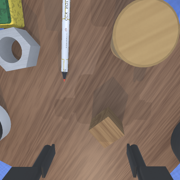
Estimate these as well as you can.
> What's the camera depth reading for the nut seen at column 5, row 48? Answer in centimeters. Number only.
15.2
> How much distance separates the camera from the cylinder seen at column 145, row 33? Answer in centimeters. Number only.
5.9
> Depth estimate for the pen seen at column 65, row 37, please. Answer in centimeters. Number only.
14.3
> What's the 3D distance the pen seen at column 65, row 37 to point column 160, row 145? Answer in centimeters. Number only.
17.0
> Depth of point column 111, row 27 from the viewer? Answer in centimeters. Number only.
14.1
> Is point column 92, row 73 nearer than 8cm to the camera or not? Write 1 for yes and 0 for no.
0
> Depth reading at point column 155, row 163? Answer in centimeters. Number only.
17.7
